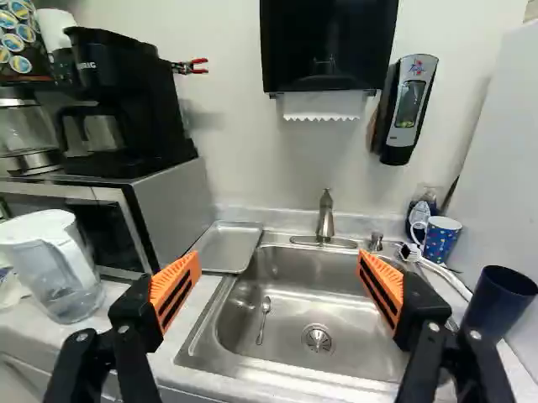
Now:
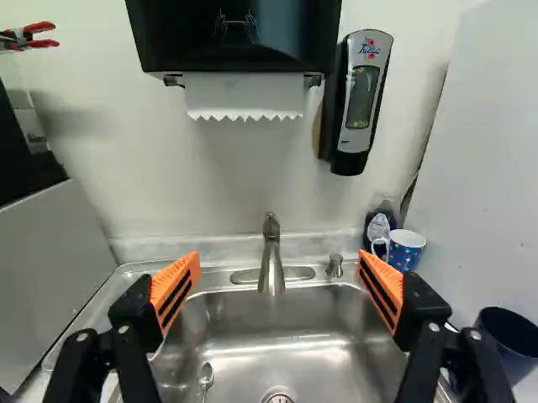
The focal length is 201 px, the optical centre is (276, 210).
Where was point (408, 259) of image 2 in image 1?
[443, 240]
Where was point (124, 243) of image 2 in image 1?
[222, 205]
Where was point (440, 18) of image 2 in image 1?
[485, 39]
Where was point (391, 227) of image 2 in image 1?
[431, 214]
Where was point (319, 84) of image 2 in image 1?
[375, 94]
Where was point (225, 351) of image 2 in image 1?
[281, 292]
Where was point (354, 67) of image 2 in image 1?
[404, 81]
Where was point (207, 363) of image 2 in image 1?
[267, 296]
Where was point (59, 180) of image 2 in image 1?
[194, 157]
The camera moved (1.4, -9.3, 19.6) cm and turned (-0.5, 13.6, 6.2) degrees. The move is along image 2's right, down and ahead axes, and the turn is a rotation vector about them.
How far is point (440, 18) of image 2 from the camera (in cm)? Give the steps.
Same point in image 1: (485, 39)
Lens distortion: too large to triangulate
Estimated depth: about 43.5 cm
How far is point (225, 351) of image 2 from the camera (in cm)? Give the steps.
Same point in image 1: (281, 292)
Lens distortion: small
Without the rotation = (281, 292) rotated by (0.5, -13.6, -6.2) degrees = (242, 293)
Shift in y = 293 - 351 = -58 px
Pixels from centre = 293 - 210 = 83 px
Depth = (focal length * move down - pixels from centre * move ahead) / shift = (201 * (-9.3) - 83 * 19.6) / (-58) = (-1869.3 - 1626.8) / (-58) = -3496.1 / (-58) = 60.3 cm
